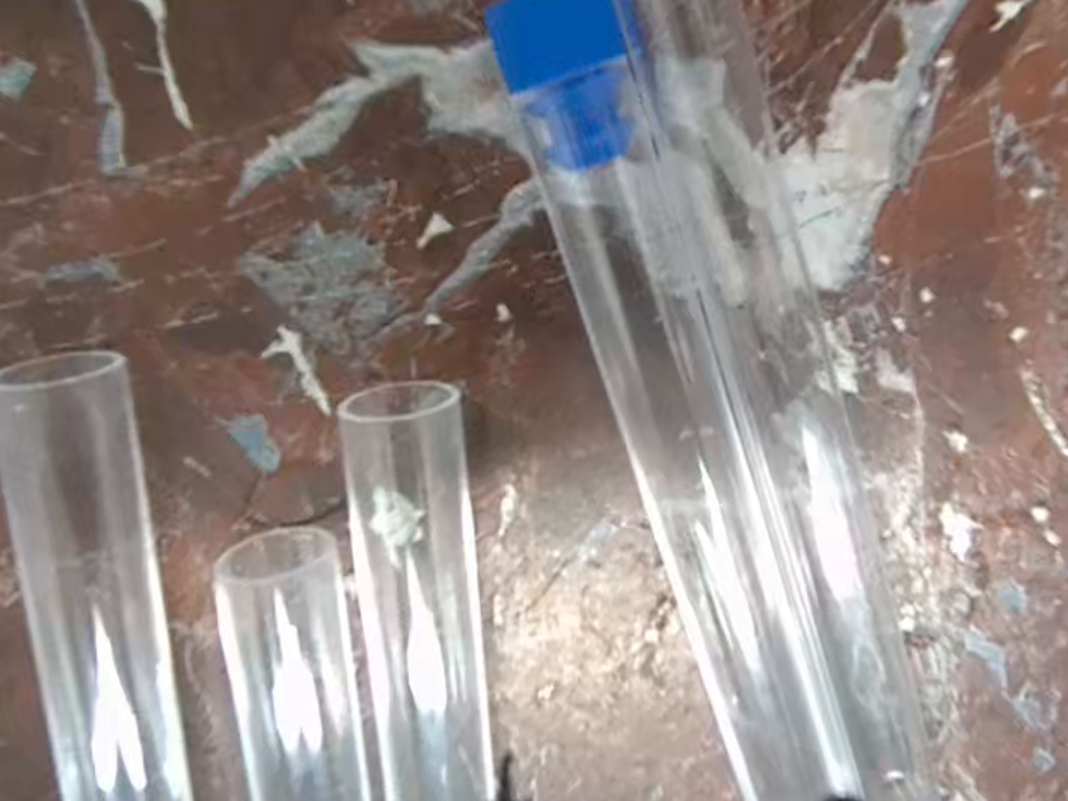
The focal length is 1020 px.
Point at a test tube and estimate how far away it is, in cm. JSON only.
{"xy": [65, 441], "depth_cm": 13.4}
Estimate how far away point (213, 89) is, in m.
0.128
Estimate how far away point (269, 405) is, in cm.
13.6
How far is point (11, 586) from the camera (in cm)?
13.8
